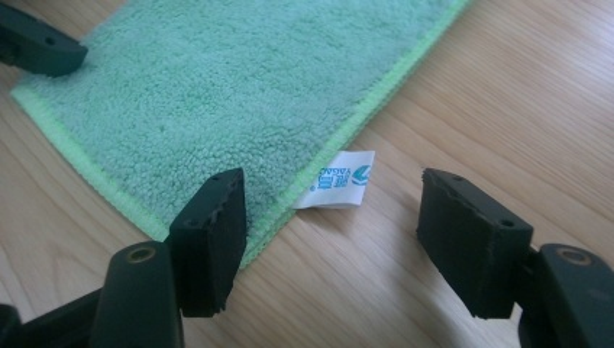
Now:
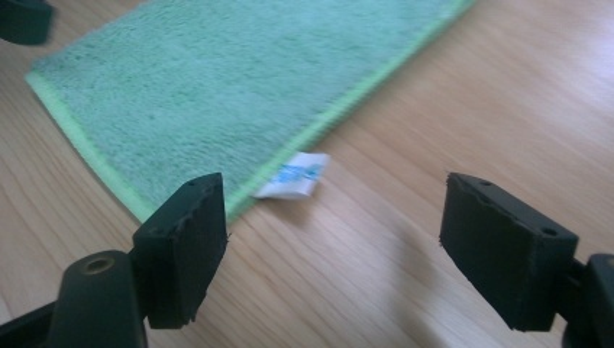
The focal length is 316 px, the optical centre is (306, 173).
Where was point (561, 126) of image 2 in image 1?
[542, 50]
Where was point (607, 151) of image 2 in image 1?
[588, 72]
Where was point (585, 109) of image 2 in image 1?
[570, 32]
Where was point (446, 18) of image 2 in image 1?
out of view
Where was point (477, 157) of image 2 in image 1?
[453, 79]
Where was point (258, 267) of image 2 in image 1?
hidden
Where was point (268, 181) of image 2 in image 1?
moved
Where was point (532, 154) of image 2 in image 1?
[510, 76]
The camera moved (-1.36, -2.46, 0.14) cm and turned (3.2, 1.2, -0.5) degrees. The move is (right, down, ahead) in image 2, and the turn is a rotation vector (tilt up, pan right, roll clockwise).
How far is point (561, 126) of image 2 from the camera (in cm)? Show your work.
In image 1: (542, 50)
Lens distortion: small
Without the rotation = (542, 50) rotated by (-3.2, -1.2, 0.5) degrees = (528, 74)
Shift in y = 74 − 126 = -52 px
Pixels from centre = 74 − 173 = -99 px
Depth = (focal length × move down − pixels from centre × move ahead) ÷ shift = (316 × (-2.46) − (-99) × 0.14) ÷ (-52) = (-777.36 − (-13.86)) ÷ (-52) = -763.5 ÷ (-52) = 14.7 cm
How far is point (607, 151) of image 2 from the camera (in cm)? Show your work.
In image 1: (588, 72)
Lens distortion: small
Without the rotation = (588, 72) rotated by (-3.2, -1.2, 0.5) degrees = (573, 95)
Shift in y = 95 − 151 = -56 px
Pixels from centre = 95 − 173 = -78 px
Depth = (focal length × move down − pixels from centre × move ahead) ÷ shift = (316 × (-2.46) − (-78) × 0.14) ÷ (-56) = (-777.36 − (-10.92)) ÷ (-56) = -766.44 ÷ (-56) = 13.7 cm
